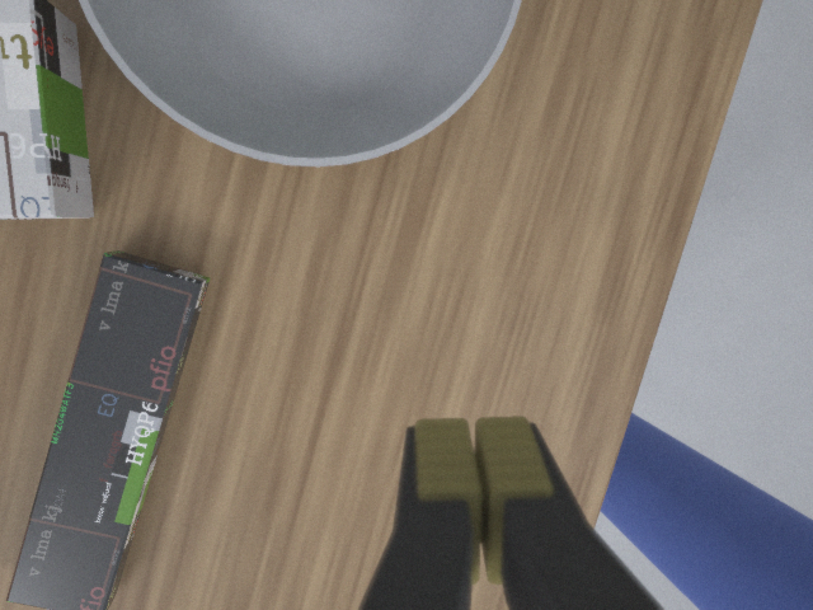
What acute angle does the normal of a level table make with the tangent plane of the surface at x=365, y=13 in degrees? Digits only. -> 90
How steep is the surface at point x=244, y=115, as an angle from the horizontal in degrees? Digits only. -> 45
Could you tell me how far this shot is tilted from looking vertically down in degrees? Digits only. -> 12
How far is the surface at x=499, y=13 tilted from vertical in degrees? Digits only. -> 12
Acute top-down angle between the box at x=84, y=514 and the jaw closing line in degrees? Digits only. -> 70
